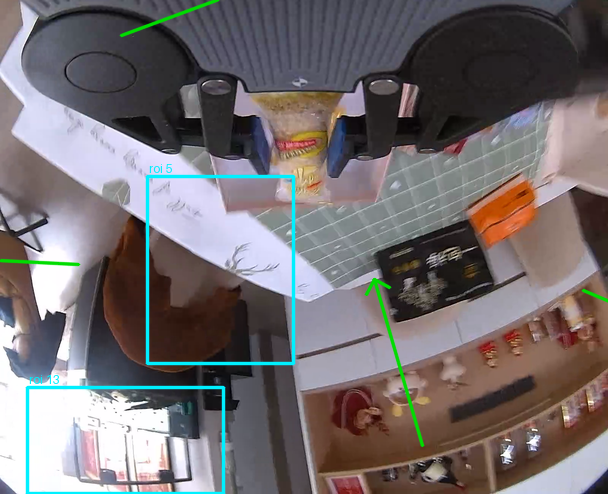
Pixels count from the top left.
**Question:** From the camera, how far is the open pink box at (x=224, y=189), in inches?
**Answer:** 12.4 in

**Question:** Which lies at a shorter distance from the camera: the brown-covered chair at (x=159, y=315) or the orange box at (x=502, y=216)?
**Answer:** the orange box

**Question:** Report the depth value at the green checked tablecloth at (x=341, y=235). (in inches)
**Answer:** 20.7 in

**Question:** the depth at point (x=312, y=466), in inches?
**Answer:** 42.9 in

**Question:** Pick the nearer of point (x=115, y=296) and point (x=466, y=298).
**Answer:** point (x=466, y=298)

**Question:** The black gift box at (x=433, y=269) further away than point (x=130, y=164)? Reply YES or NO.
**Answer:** YES

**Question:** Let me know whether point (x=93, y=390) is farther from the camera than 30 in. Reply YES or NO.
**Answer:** YES

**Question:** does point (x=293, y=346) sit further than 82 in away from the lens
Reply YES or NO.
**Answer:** NO

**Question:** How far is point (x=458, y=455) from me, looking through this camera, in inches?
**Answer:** 37.9 in

